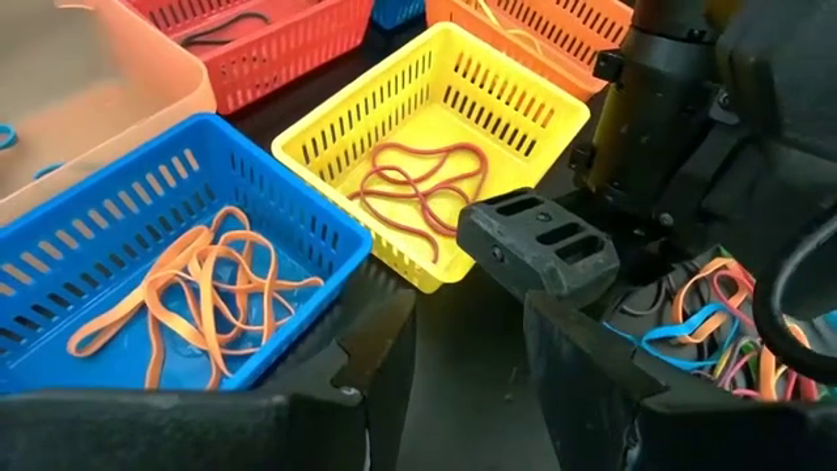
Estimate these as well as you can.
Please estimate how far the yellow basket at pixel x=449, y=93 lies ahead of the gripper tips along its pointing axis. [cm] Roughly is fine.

22 cm.

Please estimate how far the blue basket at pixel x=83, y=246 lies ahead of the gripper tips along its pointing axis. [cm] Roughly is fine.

8 cm.

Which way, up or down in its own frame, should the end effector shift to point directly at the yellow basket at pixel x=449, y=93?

Up.

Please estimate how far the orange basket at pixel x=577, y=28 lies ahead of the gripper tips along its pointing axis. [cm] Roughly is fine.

29 cm.

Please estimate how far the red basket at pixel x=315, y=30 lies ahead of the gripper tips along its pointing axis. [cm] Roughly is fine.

21 cm.

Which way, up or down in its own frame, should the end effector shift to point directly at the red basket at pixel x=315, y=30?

Up.

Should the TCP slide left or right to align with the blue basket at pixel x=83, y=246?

Left.

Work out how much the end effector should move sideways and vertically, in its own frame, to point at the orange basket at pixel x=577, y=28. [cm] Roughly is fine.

12 cm right and 10 cm up.

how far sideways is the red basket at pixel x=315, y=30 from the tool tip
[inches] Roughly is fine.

3 in left.

